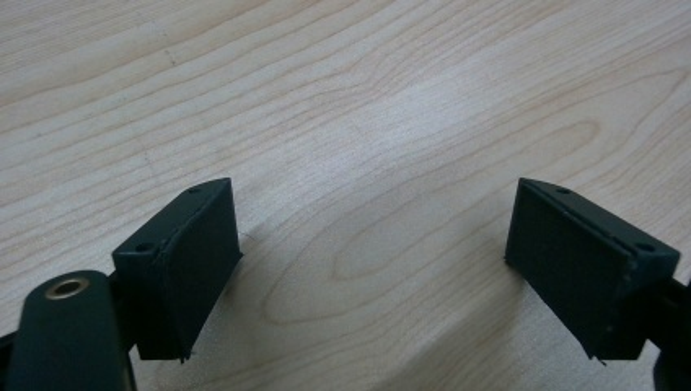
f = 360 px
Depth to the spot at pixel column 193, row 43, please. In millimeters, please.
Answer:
138 mm
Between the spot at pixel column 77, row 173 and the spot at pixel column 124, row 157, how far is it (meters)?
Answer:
0.015 m
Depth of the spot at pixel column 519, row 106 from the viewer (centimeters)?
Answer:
12.6 cm
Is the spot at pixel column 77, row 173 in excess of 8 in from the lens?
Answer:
no
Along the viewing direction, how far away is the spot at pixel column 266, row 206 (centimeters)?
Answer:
10.9 cm
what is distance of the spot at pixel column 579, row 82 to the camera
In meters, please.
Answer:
0.131 m
